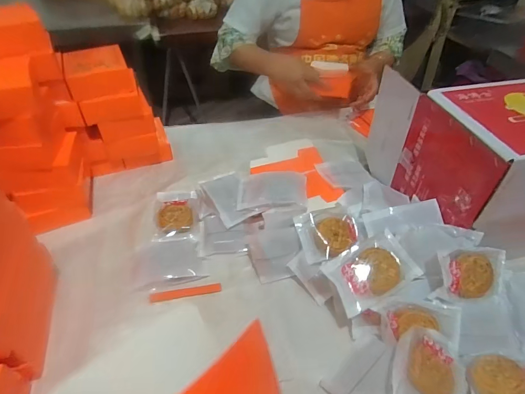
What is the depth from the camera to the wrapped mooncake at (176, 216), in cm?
69.3
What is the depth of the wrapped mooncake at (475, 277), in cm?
53.2
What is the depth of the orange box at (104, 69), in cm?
69.6
